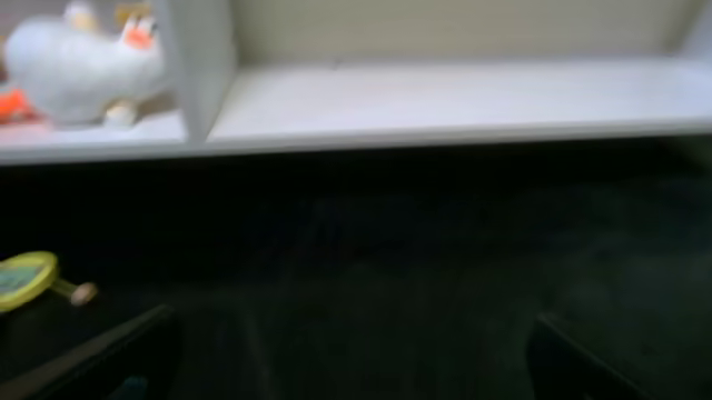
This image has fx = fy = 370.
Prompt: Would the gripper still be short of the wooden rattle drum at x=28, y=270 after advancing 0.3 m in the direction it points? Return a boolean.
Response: false

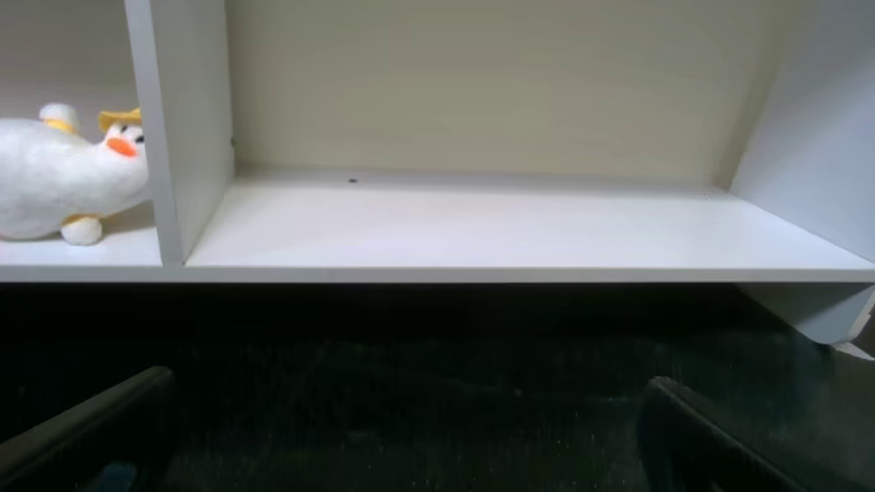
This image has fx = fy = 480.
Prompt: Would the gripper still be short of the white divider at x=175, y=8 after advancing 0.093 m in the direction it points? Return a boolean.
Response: true

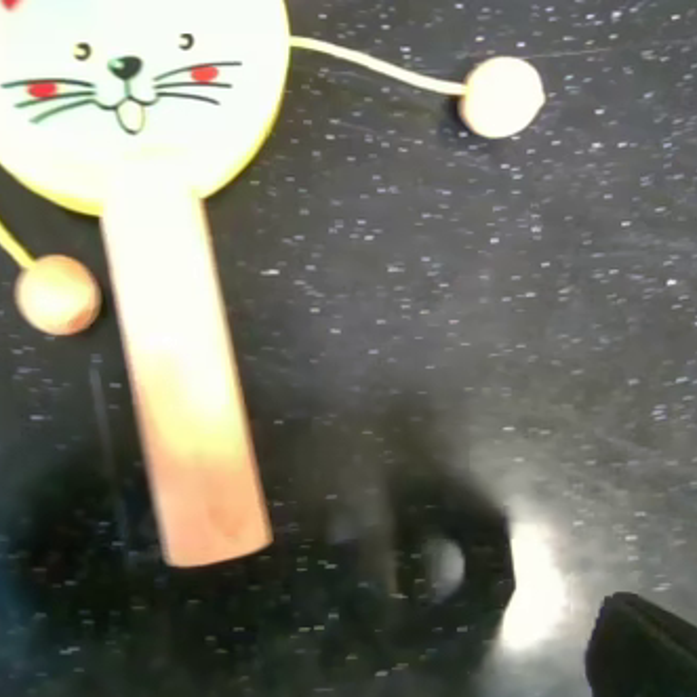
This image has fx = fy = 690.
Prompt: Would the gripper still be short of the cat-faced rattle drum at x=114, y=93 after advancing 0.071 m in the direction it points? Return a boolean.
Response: false

